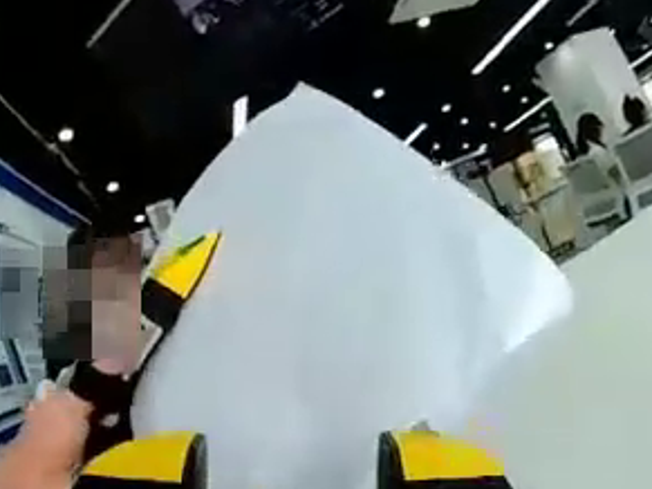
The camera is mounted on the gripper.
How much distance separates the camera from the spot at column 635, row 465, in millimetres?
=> It's about 150 millimeters away.
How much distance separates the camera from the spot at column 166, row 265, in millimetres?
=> It's about 262 millimeters away.
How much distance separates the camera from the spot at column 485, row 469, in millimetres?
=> It's about 88 millimeters away.
